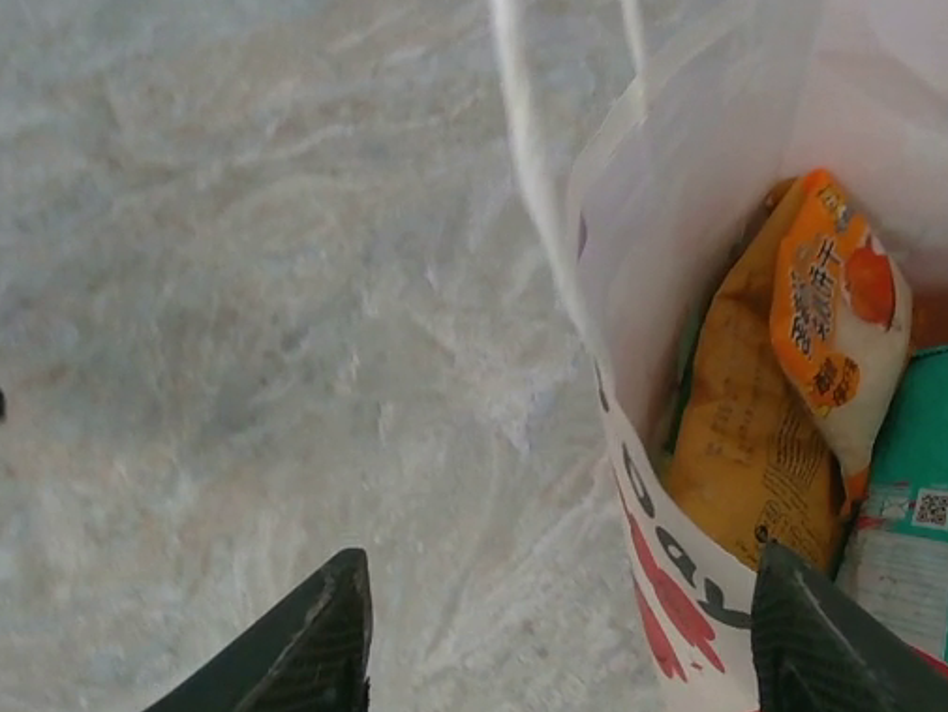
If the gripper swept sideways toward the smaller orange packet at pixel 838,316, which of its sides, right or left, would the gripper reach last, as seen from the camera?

right

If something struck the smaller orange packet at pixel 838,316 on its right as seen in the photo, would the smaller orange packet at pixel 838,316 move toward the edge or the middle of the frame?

the middle

